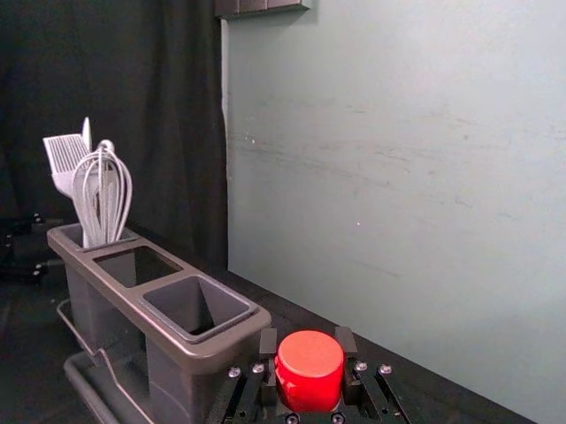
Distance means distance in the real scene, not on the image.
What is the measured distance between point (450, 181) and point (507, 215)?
0.107 metres

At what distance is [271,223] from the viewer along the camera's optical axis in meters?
0.934

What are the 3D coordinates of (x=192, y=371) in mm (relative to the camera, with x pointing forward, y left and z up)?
(178, 46, -82)

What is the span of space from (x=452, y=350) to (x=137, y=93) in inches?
35.69

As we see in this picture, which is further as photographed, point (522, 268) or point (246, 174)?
point (246, 174)

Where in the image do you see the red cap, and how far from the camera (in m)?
(310,360), 0.134 m

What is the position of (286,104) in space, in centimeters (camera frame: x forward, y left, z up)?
(82.2, -0.8, 25.6)

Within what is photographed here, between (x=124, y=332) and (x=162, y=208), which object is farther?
(x=162, y=208)

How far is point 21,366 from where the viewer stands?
37.1cm

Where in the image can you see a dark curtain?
(115, 79)

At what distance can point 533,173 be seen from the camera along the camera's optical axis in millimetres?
550

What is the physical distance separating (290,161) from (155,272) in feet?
2.014

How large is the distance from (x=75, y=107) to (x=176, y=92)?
23.1 centimetres

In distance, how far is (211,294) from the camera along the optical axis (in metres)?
0.244

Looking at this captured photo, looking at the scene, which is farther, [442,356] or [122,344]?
[442,356]

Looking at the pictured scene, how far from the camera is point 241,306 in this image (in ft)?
0.731

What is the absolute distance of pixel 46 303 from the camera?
1.572ft

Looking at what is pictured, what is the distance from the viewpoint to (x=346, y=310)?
0.839 m

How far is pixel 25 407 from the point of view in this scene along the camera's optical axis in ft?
1.073
